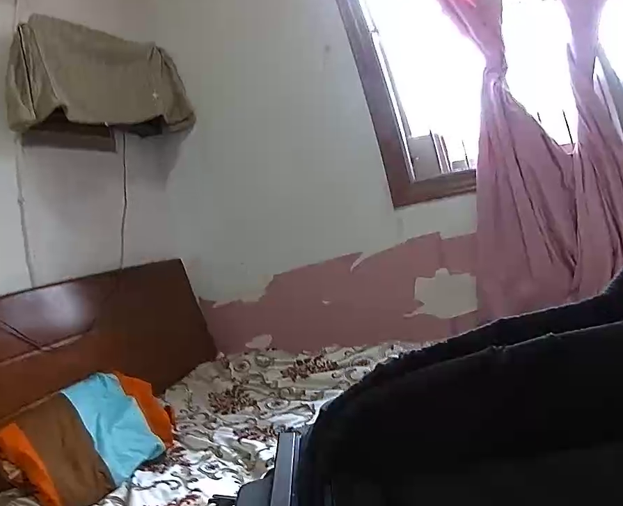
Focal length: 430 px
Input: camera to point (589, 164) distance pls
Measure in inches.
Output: 44.7 inches
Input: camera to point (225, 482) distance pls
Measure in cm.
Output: 71.7 centimetres
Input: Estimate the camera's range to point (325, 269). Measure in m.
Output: 1.512 metres
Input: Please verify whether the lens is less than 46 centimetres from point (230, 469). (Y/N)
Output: N
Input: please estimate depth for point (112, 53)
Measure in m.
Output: 1.382 metres
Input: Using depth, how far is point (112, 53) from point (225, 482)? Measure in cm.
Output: 150.4 centimetres
